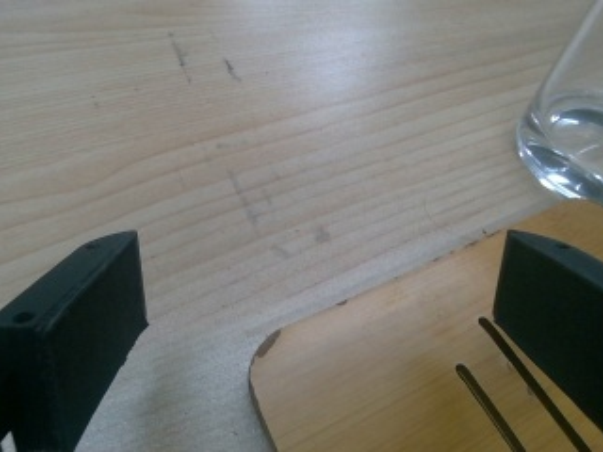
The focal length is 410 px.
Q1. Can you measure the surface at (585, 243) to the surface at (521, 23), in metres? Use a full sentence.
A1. Taking depth into account, the surface at (585, 243) and the surface at (521, 23) are 0.168 metres apart.

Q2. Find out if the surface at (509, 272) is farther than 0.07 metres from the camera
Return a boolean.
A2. True

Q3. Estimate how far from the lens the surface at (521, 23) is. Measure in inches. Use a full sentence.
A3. The surface at (521, 23) is at a depth of 9.7 inches.

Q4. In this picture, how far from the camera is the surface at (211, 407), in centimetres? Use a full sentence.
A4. Along the camera's viewing axis, the surface at (211, 407) is 11.1 centimetres out.

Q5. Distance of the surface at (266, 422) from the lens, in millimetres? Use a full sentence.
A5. The z-distance from the camera to the surface at (266, 422) is 100 millimetres.

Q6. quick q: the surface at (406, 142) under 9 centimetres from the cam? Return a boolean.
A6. False

